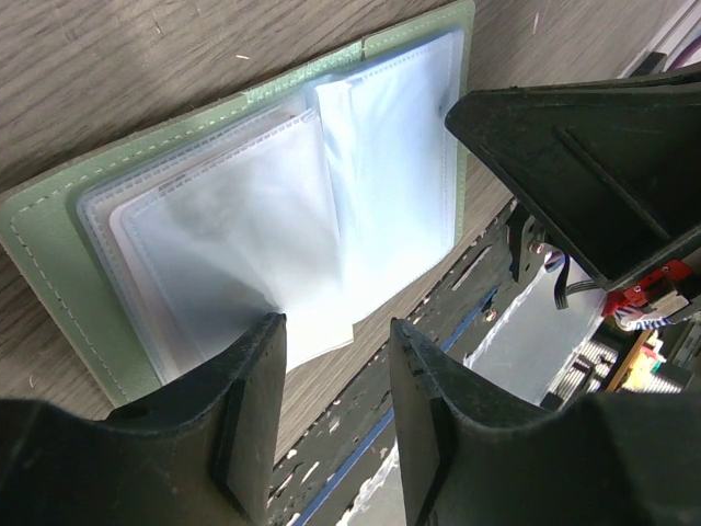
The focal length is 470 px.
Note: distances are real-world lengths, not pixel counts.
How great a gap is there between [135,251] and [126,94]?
0.033 meters

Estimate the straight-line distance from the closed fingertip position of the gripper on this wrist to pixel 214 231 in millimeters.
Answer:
51

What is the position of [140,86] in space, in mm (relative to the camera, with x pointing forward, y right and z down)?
(97, -44, -37)

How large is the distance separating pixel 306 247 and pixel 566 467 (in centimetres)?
11.2

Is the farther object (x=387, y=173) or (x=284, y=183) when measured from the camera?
(x=387, y=173)

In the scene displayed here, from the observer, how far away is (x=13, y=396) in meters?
0.106

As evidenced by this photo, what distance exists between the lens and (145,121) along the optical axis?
0.332 feet

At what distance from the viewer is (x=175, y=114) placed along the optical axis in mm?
106

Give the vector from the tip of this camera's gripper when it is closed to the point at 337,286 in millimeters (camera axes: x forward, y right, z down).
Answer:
(16, 0, -11)

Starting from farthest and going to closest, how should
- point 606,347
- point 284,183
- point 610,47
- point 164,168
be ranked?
point 606,347
point 610,47
point 284,183
point 164,168

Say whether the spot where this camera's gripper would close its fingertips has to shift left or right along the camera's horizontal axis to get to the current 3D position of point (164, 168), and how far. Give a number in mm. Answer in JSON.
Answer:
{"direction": "left", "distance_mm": 35}

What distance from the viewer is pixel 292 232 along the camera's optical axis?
13.7 centimetres

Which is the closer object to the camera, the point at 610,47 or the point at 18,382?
the point at 18,382

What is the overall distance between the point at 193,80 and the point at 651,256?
141 mm

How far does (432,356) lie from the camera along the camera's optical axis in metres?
0.104

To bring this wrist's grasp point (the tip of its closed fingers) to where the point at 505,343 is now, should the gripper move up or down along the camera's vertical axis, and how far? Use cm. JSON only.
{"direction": "down", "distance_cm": 4.9}

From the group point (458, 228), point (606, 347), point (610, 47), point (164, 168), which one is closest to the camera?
point (164, 168)

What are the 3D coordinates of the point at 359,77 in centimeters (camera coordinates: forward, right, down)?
(13.1, 0.2, -5.1)

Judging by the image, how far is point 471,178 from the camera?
226 mm

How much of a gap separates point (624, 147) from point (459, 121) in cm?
5.2

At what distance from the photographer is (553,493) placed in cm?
4.1

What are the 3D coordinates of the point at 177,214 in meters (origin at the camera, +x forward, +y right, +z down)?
(0.107, -0.039, -0.011)

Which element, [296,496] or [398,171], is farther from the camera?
[296,496]

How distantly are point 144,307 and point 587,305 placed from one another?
62.9 centimetres

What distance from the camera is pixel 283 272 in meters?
0.141

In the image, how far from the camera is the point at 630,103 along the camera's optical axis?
14.0 cm

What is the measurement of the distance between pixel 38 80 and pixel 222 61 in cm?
3.9
